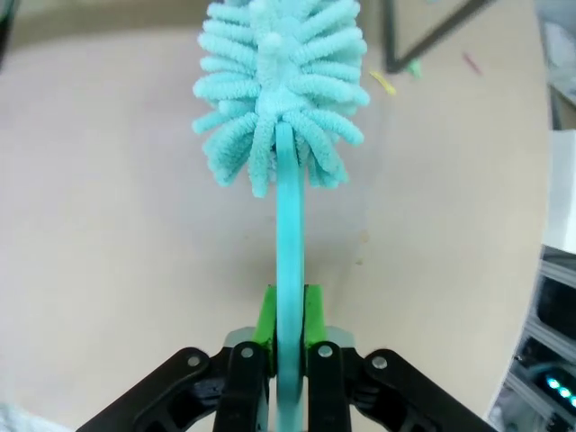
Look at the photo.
I need the depth offset of pixel x=148, y=30 relative to the teal duster near x=280, y=81, please. Use centimetres. -> 11.3
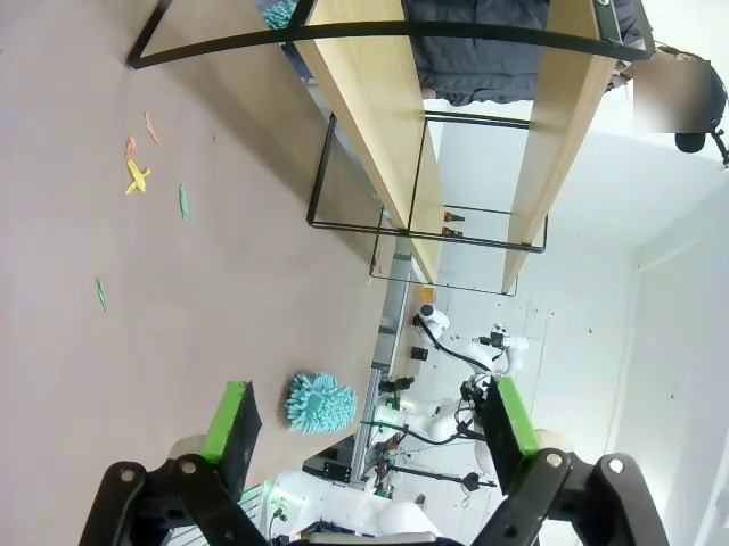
I need the depth offset of pixel x=696, y=352 relative to the duster near x=319, y=402, please. Use centimetres. -> 109.7
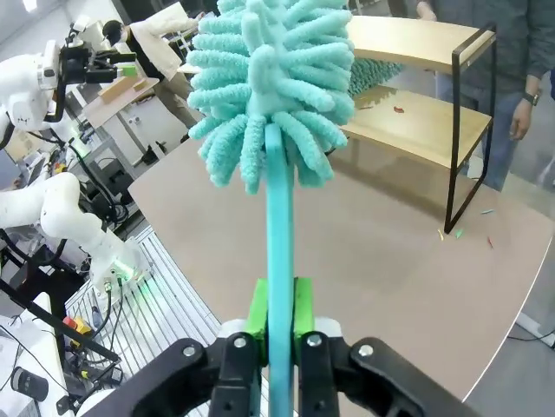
I need the depth offset of pixel x=544, y=276 relative to pixel x=45, y=367, please. Use centimetres. -> 36.2
